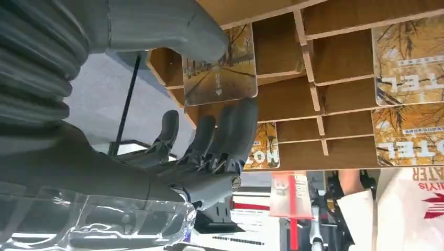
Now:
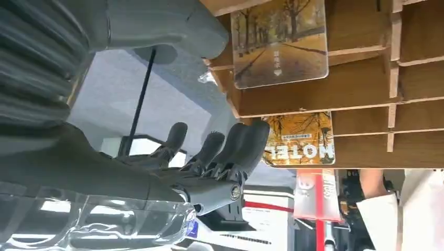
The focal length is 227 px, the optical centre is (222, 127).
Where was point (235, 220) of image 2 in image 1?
[224, 222]
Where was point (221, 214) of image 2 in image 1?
[209, 217]
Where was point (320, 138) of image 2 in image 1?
[267, 145]
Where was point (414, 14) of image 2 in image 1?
[328, 43]
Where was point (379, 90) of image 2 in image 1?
[306, 105]
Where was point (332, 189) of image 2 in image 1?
[303, 188]
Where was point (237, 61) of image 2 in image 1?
[187, 82]
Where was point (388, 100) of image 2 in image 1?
[314, 113]
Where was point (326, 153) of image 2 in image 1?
[272, 159]
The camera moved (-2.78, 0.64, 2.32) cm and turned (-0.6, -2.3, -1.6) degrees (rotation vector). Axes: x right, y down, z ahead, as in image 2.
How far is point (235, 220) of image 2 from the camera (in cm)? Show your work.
In image 1: (224, 222)
Lens distortion: small
Corrected for the turn = (224, 222) rotated by (0.6, 2.3, 1.6) degrees = (230, 219)
Disparity in x = 230 − 235 = -5 px, too small to triangulate
Estimated depth ≈ 123.8 cm
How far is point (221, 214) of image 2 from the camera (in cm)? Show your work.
In image 1: (209, 217)
Lens distortion: small
Corrected for the turn = (209, 217) rotated by (0.6, 2.3, 1.6) degrees = (216, 214)
Disparity in x = 216 − 221 = -5 px, too small to triangulate
Estimated depth ≈ 119.4 cm
